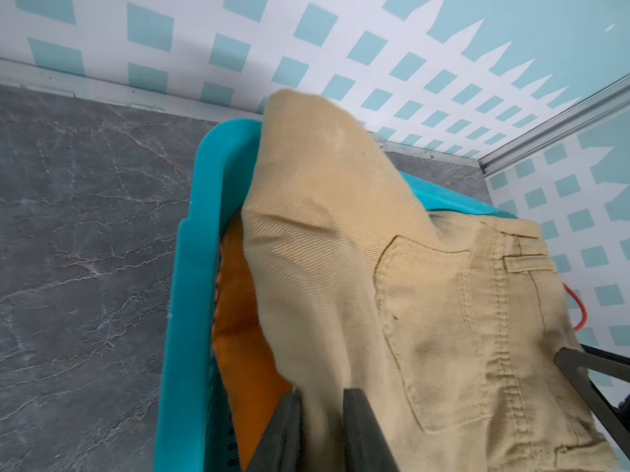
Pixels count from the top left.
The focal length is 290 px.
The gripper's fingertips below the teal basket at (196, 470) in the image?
No.

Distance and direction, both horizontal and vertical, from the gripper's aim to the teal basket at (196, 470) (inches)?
1.7 inches left, 1.0 inches down.

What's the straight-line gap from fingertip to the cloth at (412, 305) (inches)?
4.5 inches.

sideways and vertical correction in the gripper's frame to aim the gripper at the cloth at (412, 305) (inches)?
2.5 inches right, 1.1 inches down.

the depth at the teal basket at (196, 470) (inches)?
4.0 inches.

